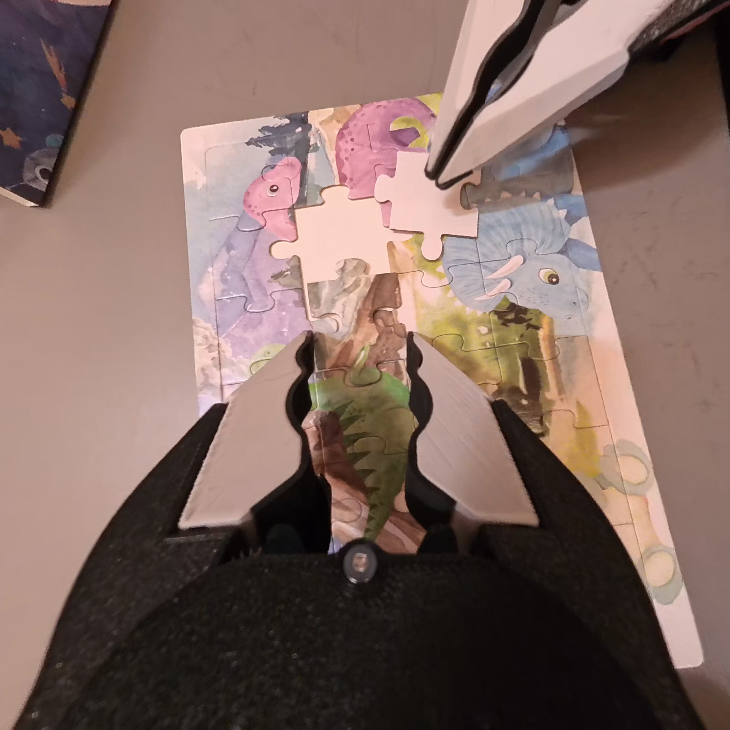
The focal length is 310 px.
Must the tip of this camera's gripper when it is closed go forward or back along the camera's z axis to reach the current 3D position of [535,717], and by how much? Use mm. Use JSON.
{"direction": "back", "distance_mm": 115}

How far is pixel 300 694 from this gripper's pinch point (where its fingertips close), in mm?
127

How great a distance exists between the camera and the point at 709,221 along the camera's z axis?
0.535 feet

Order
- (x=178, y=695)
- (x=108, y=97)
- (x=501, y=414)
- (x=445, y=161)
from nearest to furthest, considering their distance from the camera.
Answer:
(x=178, y=695) < (x=501, y=414) < (x=445, y=161) < (x=108, y=97)

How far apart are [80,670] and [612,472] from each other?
19.1 cm

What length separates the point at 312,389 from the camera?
0.156 m

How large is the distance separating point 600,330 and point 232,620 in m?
0.187

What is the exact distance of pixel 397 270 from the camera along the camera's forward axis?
0.163 meters

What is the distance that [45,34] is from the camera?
0.532 ft

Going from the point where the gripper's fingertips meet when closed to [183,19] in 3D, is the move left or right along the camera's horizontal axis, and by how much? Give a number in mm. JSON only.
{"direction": "left", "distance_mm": 110}

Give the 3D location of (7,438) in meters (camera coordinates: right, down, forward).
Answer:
(-0.181, 0.038, 0.156)

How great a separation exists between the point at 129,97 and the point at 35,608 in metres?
0.275

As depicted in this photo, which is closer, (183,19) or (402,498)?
(402,498)

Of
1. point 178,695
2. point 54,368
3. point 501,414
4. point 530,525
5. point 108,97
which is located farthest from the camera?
point 108,97

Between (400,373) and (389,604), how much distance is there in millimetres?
115

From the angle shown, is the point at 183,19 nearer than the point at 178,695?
No

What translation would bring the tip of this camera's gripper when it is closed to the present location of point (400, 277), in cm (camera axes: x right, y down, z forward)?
(1.9, -3.2, 1.0)

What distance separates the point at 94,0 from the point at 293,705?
1.074 feet

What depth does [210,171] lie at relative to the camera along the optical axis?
173mm

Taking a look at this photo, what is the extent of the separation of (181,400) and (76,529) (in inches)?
3.06

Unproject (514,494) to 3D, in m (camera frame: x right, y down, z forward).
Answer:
(0.033, 0.028, 0.067)

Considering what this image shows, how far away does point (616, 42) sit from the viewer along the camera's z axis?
0.302ft

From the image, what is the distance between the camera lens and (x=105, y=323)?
0.534 feet

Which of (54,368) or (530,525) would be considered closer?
(530,525)

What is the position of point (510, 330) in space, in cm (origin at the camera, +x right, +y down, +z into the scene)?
(7.5, -1.8, 15.8)

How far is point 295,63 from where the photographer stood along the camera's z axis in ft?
0.595

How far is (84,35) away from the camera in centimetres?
17.7
